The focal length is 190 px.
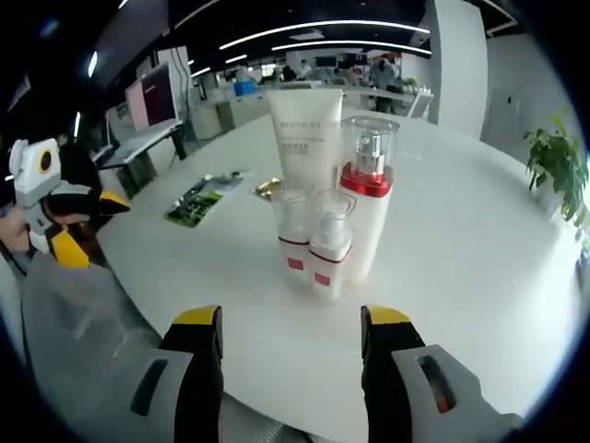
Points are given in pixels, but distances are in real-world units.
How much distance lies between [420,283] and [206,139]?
373.9 centimetres

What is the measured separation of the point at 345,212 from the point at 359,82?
4.371m

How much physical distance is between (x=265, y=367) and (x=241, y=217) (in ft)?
0.759

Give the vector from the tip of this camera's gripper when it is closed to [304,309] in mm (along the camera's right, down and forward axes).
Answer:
(2, 36, 64)

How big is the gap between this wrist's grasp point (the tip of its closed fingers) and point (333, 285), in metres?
0.041

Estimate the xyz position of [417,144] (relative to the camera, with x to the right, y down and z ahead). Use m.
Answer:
(0.407, -0.254, 0.503)

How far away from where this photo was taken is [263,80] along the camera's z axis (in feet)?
11.874

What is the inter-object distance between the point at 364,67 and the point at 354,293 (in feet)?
15.128

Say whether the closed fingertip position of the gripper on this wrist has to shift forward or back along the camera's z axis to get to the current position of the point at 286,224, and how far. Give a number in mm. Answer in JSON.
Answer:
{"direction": "forward", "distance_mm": 21}

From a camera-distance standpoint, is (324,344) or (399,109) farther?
(399,109)

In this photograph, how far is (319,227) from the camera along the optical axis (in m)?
0.131

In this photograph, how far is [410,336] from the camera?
0.067 m

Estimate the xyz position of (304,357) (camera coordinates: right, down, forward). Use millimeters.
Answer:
(12, 128, 153)

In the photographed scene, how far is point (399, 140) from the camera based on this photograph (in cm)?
52.2

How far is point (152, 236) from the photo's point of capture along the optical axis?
1.017ft

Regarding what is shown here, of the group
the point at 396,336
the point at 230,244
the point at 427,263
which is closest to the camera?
the point at 396,336

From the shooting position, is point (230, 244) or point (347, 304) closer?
point (347, 304)

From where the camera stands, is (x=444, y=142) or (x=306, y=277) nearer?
(x=306, y=277)

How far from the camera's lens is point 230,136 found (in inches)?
28.27

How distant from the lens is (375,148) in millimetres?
114

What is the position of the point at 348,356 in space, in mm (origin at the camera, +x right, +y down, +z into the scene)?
(54, 127, 148)

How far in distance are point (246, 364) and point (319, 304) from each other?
0.100 m

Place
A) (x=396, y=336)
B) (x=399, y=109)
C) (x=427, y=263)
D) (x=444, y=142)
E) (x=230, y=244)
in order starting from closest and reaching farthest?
(x=396, y=336) → (x=427, y=263) → (x=230, y=244) → (x=444, y=142) → (x=399, y=109)

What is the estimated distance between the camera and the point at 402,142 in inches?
20.16

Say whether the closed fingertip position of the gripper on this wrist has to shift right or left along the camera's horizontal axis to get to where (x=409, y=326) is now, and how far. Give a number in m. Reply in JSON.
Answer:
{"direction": "right", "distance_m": 0.047}

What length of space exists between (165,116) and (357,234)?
729mm

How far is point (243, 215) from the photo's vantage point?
0.319 m
